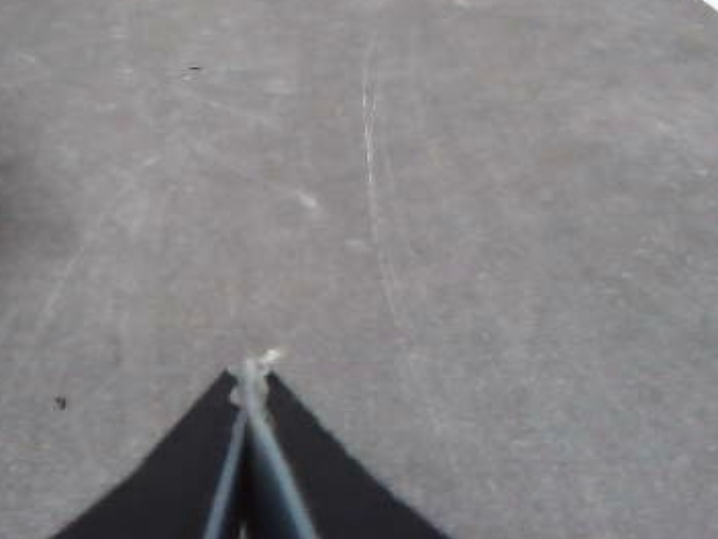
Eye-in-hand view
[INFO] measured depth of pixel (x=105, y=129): 422 mm
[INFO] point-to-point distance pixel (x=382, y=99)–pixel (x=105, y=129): 151 mm
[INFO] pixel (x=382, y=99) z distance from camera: 489 mm
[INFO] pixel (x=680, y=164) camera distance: 474 mm
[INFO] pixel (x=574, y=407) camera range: 320 mm
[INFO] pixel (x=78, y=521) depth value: 86 mm
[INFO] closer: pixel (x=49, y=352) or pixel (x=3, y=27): Pixel (x=49, y=352)
